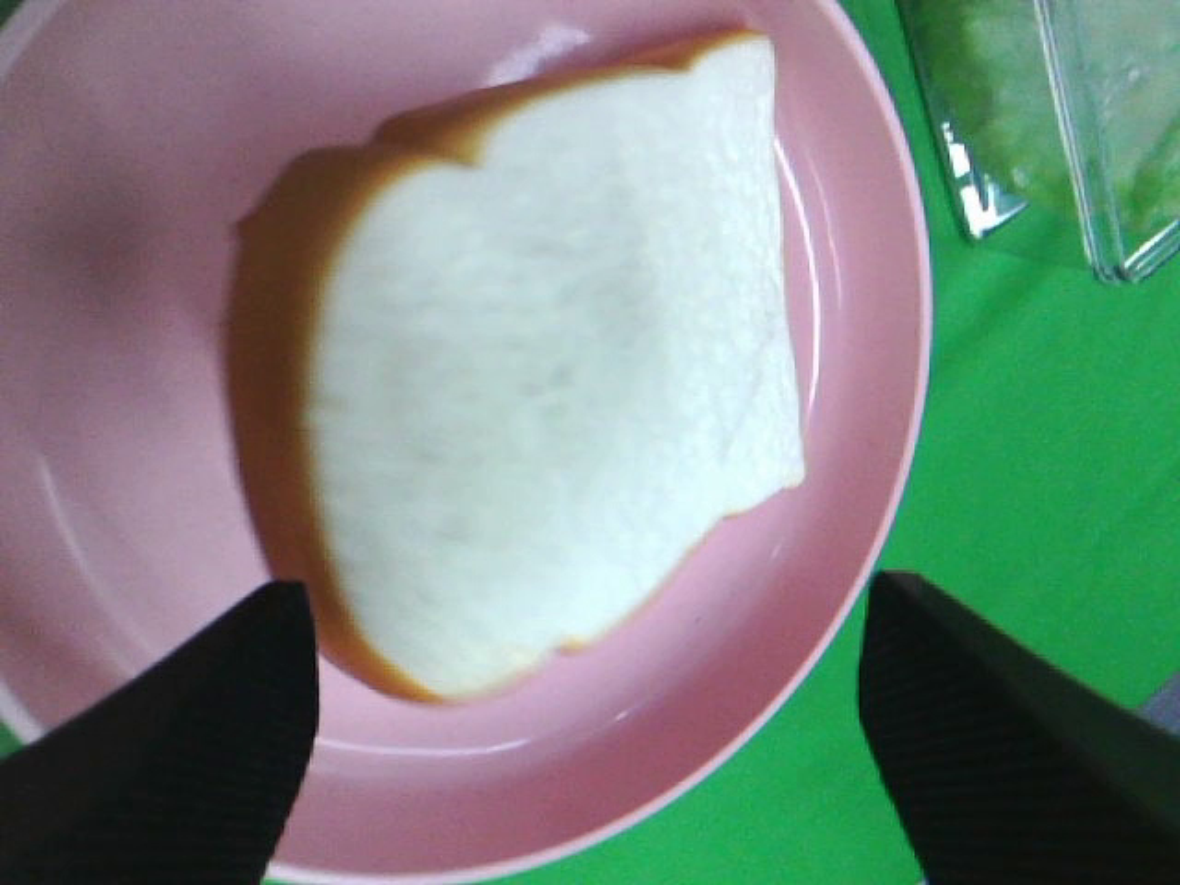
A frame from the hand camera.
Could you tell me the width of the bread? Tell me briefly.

My estimate is 122 mm.

